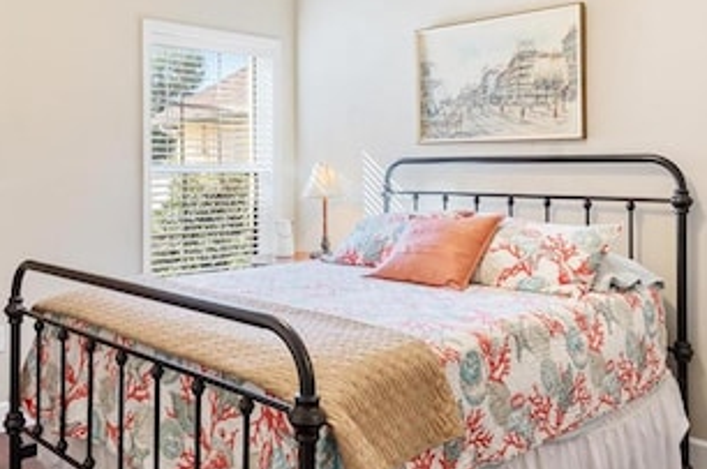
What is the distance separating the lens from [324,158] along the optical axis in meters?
4.50

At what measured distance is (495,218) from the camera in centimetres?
317

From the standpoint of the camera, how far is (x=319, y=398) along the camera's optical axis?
169cm

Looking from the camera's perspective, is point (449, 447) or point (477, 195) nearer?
point (449, 447)

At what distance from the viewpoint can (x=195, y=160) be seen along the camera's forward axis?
4.18m

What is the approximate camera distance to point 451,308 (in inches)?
101

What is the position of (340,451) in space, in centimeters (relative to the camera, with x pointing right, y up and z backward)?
(-3, -46, -167)

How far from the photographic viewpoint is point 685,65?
3.11 m

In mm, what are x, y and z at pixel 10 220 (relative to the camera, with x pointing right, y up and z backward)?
(-1601, 66, -3383)

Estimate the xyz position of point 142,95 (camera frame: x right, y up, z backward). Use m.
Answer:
(-1.12, 0.73, -3.83)

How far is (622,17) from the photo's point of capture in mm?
3253

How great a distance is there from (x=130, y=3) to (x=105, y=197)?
102cm

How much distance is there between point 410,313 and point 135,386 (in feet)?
2.93

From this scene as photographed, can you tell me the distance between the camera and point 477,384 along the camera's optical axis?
7.09 ft

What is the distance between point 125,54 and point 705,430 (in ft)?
10.3

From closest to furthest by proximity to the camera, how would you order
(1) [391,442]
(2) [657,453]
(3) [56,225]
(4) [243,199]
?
(1) [391,442] → (2) [657,453] → (3) [56,225] → (4) [243,199]

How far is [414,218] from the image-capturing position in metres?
3.41

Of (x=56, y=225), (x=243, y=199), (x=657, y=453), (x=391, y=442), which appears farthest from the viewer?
(x=243, y=199)

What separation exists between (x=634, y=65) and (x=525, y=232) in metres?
0.87

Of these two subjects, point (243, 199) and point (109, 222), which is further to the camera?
point (243, 199)

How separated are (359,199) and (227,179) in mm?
786

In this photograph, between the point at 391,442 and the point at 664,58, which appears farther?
the point at 664,58

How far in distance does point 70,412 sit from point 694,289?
2.43 metres
